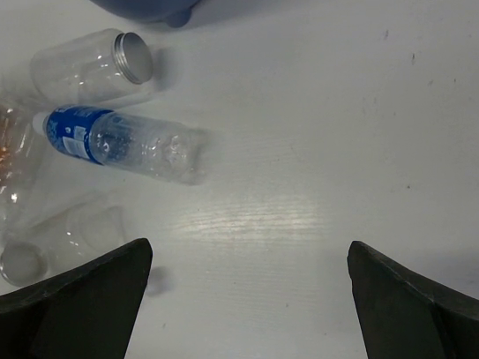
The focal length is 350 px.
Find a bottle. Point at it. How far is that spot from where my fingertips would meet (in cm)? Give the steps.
Where the fingertips would meet: at (247, 249), depth ≈ 14.9 cm
Bottle: at (156, 149), depth ≈ 35.1 cm
Forward = object depth - fingertip depth = 35.1 - 14.9 = 20.2 cm
Right of the fingertips ≈ -10.0 cm
Down from the fingertips ≈ -7.5 cm
Straight-line distance = sqrt(forward^2 + right^2 + down^2) = sqrt(20.2^2 + (-10.0)^2 + (-7.5)^2) = 23.8 cm
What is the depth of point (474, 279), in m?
0.290
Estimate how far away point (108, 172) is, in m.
0.423
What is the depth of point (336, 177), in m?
0.334
